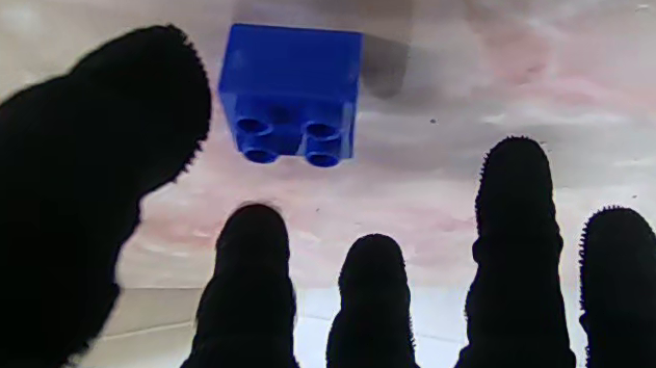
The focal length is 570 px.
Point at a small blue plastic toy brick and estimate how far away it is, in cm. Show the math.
Pixel: (291, 64)
Edges: (283, 154), (293, 28)
Size in pixels = √((293 − 283)² + (154 − 28)²) = 126 px
Physical size ≈ 3.1 cm
Depth = focal length × physical size / size in pixels = 570 × 3.1 / 126 = 14.0 cm
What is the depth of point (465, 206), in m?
0.238
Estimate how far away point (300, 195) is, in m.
0.236
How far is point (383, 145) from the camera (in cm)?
19.3
